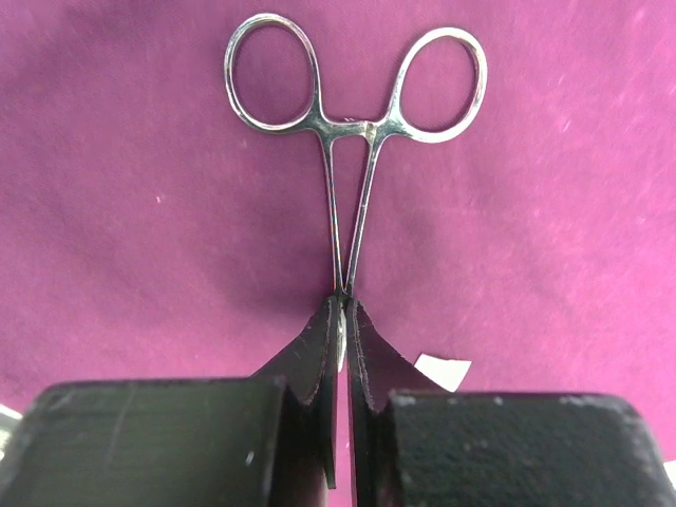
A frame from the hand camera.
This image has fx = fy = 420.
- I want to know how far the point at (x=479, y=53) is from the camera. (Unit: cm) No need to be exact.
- About 10cm.
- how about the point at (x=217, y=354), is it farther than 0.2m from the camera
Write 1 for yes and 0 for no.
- 0
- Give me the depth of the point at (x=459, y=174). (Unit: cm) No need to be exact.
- About 12cm.
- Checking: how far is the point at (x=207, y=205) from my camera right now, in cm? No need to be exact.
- About 12cm.
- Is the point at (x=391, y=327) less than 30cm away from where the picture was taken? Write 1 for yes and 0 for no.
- 1
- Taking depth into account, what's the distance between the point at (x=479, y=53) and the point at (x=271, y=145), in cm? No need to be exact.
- About 6cm.
